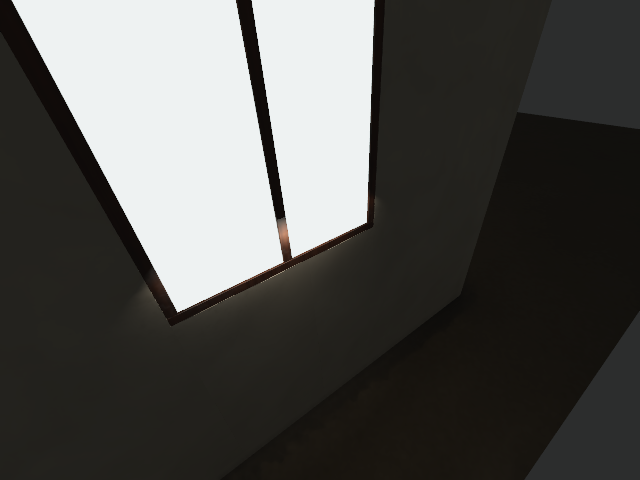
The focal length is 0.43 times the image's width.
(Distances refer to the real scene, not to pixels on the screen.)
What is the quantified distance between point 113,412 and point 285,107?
1.258 m

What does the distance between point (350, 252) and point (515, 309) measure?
202.8cm

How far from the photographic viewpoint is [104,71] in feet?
2.146

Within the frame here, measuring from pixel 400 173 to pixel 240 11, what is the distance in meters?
0.937

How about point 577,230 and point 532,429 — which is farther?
point 577,230

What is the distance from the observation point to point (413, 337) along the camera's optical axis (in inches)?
95.65

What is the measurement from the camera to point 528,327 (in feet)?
7.989

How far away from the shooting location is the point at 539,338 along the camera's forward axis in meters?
2.346

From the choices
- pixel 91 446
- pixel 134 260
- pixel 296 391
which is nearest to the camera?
pixel 134 260

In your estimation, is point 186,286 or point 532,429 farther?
point 532,429

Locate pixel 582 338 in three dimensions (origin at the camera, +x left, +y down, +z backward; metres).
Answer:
(-2.103, 0.789, -2.321)

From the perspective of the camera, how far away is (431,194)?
1.667 m

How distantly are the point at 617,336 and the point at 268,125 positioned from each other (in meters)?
3.113

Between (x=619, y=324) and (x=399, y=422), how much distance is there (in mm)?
2078

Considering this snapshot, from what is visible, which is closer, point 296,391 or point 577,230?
point 296,391

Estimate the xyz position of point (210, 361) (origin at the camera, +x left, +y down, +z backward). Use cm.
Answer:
(47.0, 52.1, -124.3)

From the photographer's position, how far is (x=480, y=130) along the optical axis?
166.2 centimetres

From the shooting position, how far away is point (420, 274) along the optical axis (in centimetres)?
206.0

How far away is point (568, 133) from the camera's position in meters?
6.212

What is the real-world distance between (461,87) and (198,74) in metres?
1.218

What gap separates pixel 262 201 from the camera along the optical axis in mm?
1047

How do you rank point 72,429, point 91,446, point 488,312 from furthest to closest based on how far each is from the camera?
1. point 488,312
2. point 91,446
3. point 72,429

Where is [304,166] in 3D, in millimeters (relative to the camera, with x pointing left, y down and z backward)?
(58, -275, -1084)
